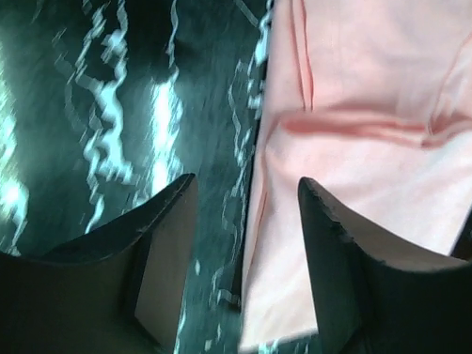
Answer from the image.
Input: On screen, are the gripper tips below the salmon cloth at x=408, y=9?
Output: Yes.
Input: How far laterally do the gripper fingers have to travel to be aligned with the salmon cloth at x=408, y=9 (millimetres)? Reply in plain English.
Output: The arm's lateral step to align the jaws with the salmon cloth at x=408, y=9 is 105 mm to the right.
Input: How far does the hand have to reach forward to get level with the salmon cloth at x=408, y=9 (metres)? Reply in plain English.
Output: Measured along the approach axis, the fingertips are short of the salmon cloth at x=408, y=9 by 0.14 m.
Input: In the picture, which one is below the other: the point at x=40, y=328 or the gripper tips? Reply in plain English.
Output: The point at x=40, y=328 appears below the gripper tips in the picture.
